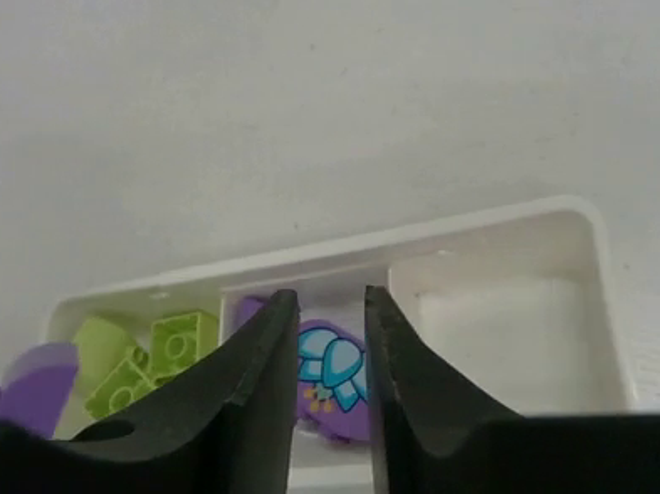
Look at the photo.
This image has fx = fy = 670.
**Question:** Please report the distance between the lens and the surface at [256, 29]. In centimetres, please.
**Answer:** 44.9 cm from the camera.

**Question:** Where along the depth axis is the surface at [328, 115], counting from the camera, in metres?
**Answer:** Looks like 0.394 m.

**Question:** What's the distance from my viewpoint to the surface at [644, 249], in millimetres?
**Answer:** It's roughly 288 mm from the lens.

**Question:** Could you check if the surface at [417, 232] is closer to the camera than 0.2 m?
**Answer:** No.

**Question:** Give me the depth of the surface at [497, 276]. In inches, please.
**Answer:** Its depth is about 11.8 in.

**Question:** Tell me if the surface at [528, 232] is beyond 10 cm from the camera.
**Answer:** Yes.

